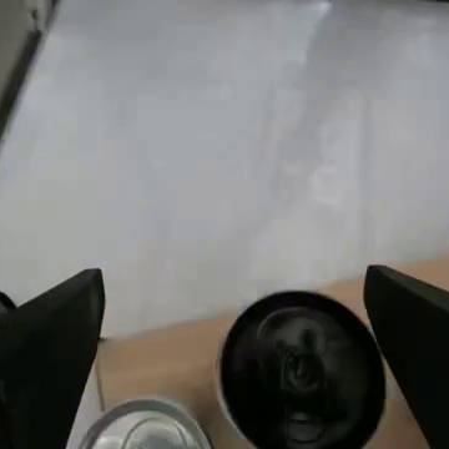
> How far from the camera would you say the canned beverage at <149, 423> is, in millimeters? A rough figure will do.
153 millimeters
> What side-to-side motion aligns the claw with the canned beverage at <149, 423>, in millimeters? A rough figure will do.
left 28 millimeters
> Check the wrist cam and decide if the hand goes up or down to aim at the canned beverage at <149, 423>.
down
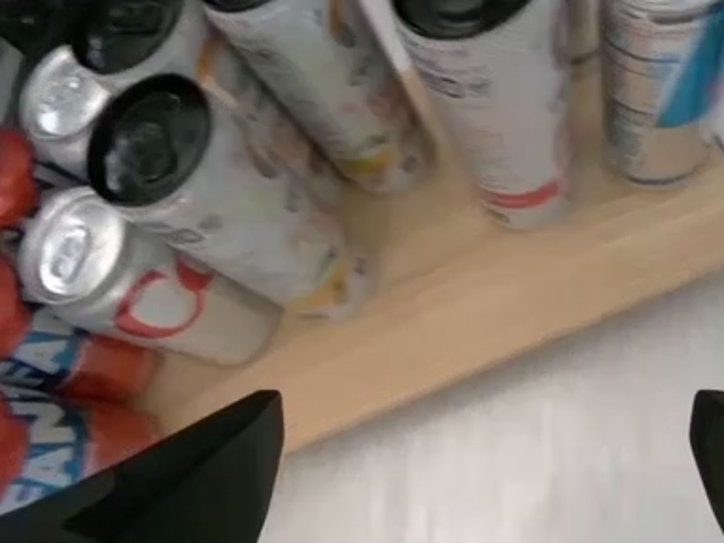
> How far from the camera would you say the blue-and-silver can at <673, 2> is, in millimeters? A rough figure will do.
200 millimeters
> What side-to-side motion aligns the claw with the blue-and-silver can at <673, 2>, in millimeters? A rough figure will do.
right 71 millimeters
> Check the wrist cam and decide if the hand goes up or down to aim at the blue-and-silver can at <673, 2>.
up
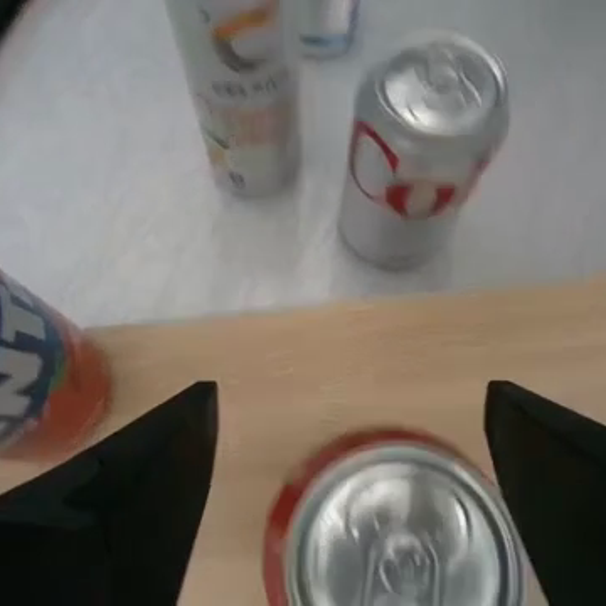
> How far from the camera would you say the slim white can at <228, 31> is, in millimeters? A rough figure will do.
215 millimeters
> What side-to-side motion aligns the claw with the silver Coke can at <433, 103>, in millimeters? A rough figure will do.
right 44 millimeters
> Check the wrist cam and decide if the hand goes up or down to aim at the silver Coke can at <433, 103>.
up
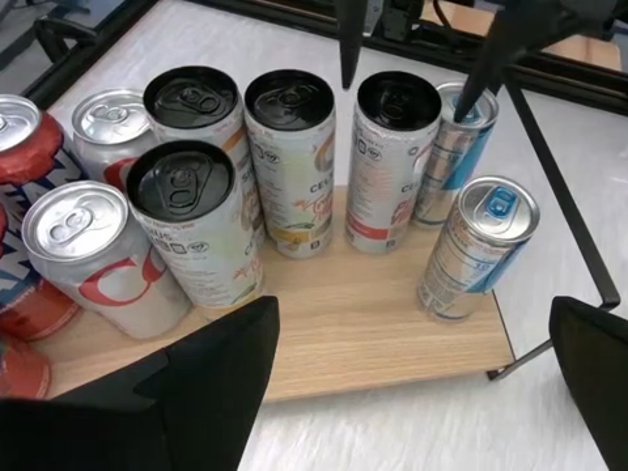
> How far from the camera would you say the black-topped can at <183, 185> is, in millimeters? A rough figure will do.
220 millimeters
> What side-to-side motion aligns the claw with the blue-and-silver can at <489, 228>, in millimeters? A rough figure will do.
right 61 millimeters
